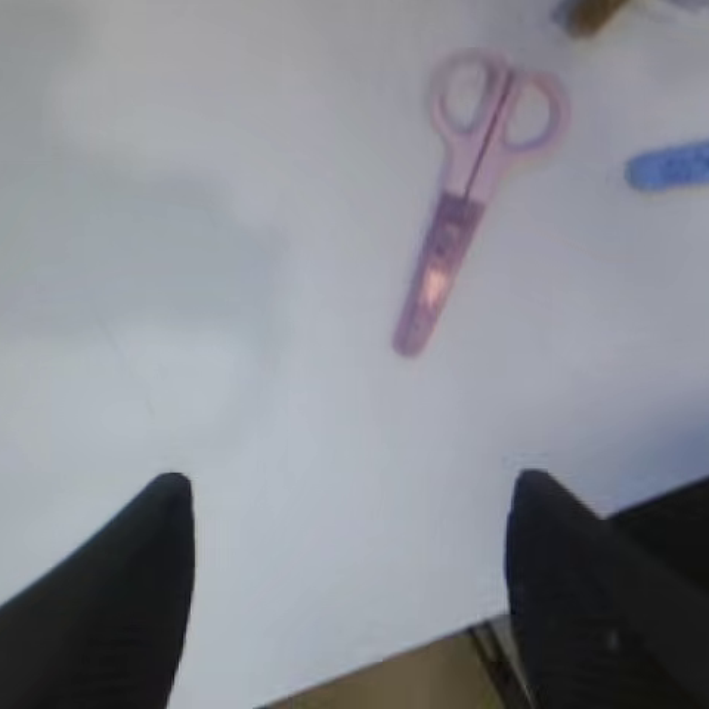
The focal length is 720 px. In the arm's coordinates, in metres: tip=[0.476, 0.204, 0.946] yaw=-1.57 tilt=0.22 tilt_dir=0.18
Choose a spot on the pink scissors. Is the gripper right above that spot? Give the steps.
Pink scissors: pixel (468, 200)
Spot straight below the gripper: (361, 350)
Error right in the picture ≈ 0.041 m
Error up in the picture ≈ 0.061 m
Picture right, in the arm's axes = (cos(yaw), sin(yaw)) = (cos(-1.57), sin(-1.57)) = (0.001, -1.000)
Picture up, in the arm's axes = (-sin(yaw), cos(yaw)) = (1.000, 0.001)
Move = error right · picture right + error up · picture up = 0.041 · (0.001, -1.000) + 0.061 · (1.000, 0.001) = (0.061, -0.041) m
New position = tip + move = (0.476, 0.204) + (0.061, -0.041) = (0.537, 0.163) m
Length of the move = √(0.061² + (-0.041)²) = 0.073 m
Lined up (within 0.02 m)? 0.073 ≥ 0.02, so no
